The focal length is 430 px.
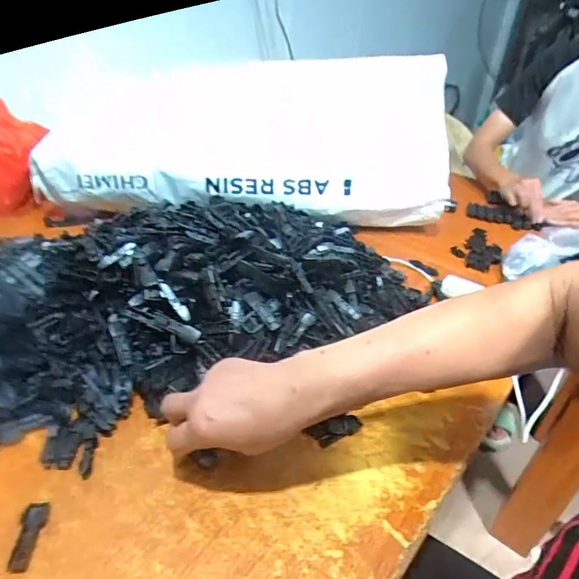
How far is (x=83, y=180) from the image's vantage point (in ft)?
2.375

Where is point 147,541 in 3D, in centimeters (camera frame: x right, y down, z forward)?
(-11.4, 20.2, 34.8)

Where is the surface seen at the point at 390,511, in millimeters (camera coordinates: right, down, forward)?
(89, 195, 380)

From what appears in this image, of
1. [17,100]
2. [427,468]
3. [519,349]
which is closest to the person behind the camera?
[519,349]

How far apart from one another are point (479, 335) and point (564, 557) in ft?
0.493

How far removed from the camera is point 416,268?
711 mm

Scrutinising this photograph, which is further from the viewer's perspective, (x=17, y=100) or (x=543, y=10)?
(x=543, y=10)

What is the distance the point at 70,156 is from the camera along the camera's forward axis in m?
0.942

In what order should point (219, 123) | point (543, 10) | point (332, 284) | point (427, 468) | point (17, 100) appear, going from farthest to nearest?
1. point (543, 10)
2. point (17, 100)
3. point (219, 123)
4. point (332, 284)
5. point (427, 468)

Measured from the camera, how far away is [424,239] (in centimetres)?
84.3

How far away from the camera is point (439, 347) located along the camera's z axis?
1.082 ft

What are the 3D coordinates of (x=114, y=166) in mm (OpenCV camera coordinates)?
(-379, -265, 937)

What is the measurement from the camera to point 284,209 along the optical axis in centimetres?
65.0

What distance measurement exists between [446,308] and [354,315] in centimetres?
16.5

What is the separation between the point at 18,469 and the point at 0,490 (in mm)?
20

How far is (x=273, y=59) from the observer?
894mm

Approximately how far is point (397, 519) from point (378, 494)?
0.081 feet

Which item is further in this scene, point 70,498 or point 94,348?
point 94,348

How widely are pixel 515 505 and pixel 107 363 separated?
0.861 meters

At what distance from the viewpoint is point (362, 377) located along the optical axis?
0.329m

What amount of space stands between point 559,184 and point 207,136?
93.4 cm

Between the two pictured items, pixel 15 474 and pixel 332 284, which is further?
pixel 332 284

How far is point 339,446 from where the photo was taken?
16.87 inches
